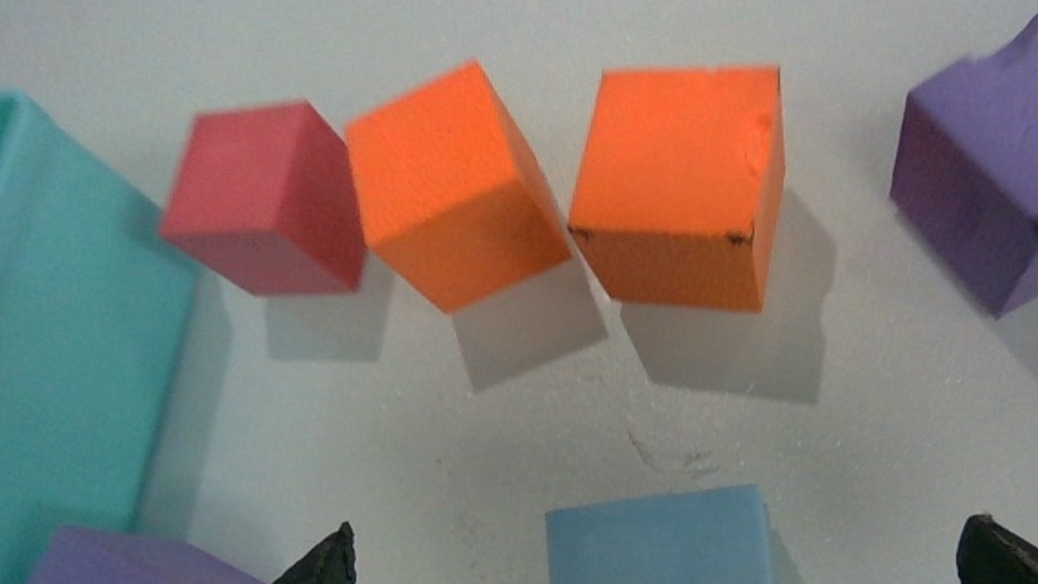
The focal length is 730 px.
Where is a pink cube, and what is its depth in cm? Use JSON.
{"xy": [264, 210], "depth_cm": 28.5}
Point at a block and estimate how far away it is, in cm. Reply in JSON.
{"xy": [660, 579], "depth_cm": 18.8}
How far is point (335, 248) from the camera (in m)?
0.318
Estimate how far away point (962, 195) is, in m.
0.217
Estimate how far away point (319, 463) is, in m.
0.315
